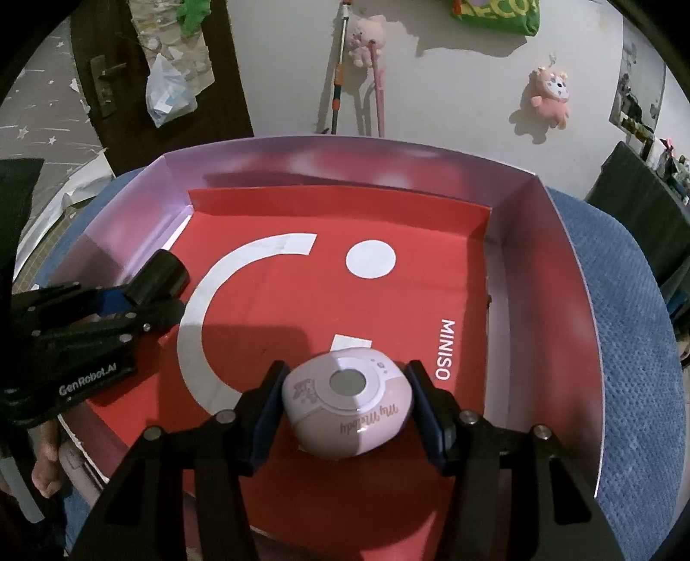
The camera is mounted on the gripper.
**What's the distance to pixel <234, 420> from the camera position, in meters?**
0.070 meters

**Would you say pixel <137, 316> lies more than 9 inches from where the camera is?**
No

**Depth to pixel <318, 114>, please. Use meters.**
1.061 meters

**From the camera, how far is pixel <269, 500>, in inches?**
3.8 inches

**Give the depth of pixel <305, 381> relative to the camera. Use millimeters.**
94 millimeters

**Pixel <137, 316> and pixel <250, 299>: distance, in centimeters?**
7.5 centimeters

